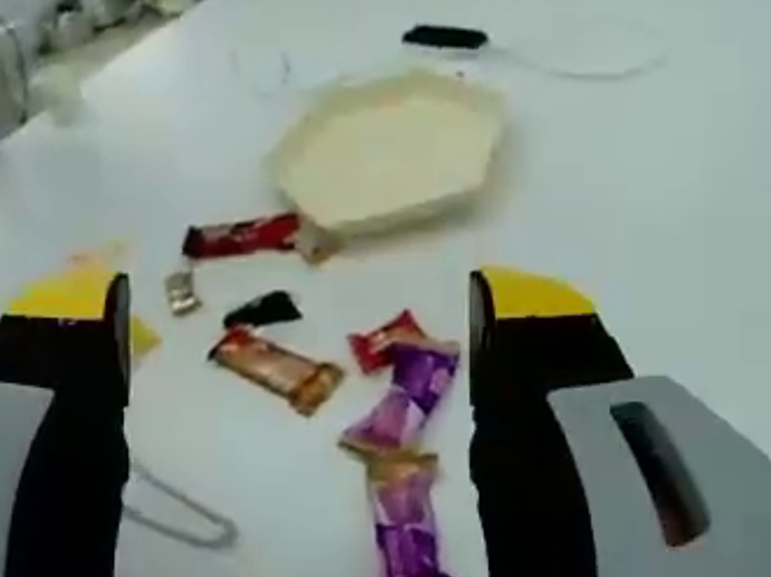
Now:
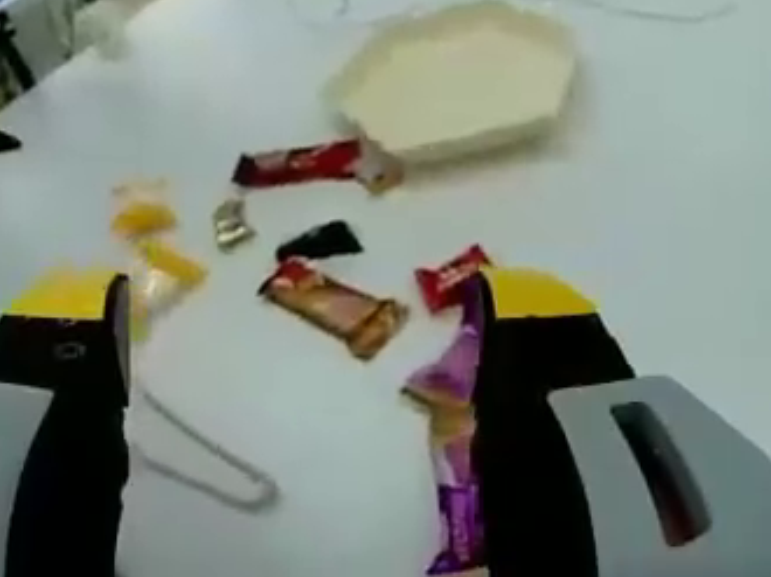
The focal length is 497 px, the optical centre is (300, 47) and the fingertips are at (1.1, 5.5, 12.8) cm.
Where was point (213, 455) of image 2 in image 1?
[176, 500]
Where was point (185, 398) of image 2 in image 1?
[148, 450]
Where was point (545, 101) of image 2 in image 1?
[470, 172]
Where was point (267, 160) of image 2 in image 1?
[213, 232]
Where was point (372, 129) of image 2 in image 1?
[306, 205]
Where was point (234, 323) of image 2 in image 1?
[188, 385]
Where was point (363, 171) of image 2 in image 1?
[301, 243]
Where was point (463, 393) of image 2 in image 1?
[397, 442]
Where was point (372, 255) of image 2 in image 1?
[310, 322]
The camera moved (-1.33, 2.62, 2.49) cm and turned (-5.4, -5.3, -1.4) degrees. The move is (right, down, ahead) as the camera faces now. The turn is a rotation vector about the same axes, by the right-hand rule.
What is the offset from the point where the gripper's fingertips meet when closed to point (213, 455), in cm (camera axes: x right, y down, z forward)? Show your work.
Same point in image 1: (176, 500)
Lens distortion: too large to triangulate
Estimated depth: about 18.3 cm
Right of the camera: about -4.4 cm
Down from the camera: about 20.5 cm
Offset = (right, down, depth) - fingertips = (-4.4, 20.5, 18.3) - (1.1, 5.5, 12.8) = (-5.5, 15.0, 5.5) cm
Between the fingers? no
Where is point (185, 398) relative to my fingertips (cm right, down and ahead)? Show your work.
Same point in image 1: (148, 450)
Lens distortion: too large to triangulate
Estimated depth: about 21.9 cm
Right of the camera: about -6.4 cm
Down from the camera: about 19.4 cm
Offset = (right, down, depth) - fingertips = (-6.4, 19.4, 21.9) - (1.1, 5.5, 12.8) = (-7.5, 13.9, 9.1) cm
Between the fingers? no
